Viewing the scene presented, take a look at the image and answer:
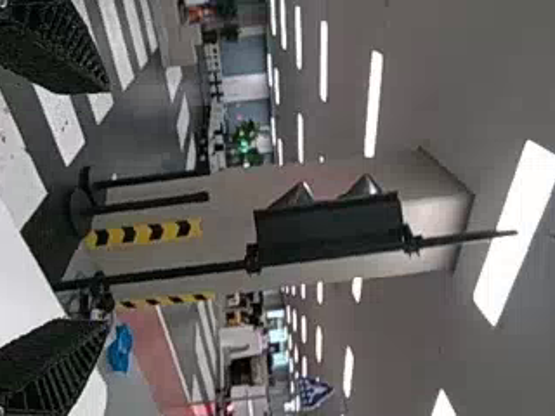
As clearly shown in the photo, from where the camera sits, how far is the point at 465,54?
257.4 cm

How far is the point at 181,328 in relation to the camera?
5.235 metres

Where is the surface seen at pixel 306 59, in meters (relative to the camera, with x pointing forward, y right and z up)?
(7.592, 0.561, 2.988)

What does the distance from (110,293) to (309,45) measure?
20.253 ft

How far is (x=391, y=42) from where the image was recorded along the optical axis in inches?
144.80

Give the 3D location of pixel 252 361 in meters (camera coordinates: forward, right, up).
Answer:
(10.819, -0.743, -4.435)

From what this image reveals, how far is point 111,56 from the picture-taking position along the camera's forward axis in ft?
11.303

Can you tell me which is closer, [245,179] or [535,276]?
[535,276]

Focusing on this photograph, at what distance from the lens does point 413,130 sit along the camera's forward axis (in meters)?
3.436

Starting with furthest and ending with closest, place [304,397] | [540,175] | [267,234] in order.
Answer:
[304,397], [540,175], [267,234]

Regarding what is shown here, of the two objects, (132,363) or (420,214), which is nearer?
(420,214)

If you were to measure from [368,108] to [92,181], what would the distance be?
10.270ft

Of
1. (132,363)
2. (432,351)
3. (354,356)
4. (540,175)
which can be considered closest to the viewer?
(540,175)

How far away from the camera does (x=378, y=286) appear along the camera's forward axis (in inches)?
186.49

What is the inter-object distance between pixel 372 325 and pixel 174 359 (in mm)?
2654

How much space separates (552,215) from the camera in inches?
79.58

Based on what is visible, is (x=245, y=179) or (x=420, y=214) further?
(x=245, y=179)

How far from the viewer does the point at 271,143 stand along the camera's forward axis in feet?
45.012

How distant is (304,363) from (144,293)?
955.3cm

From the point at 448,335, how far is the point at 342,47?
3.865m

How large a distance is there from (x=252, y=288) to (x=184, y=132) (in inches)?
216.41

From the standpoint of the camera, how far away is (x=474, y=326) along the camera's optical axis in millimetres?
2856

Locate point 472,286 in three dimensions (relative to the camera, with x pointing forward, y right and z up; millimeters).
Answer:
(2816, 1406, -573)
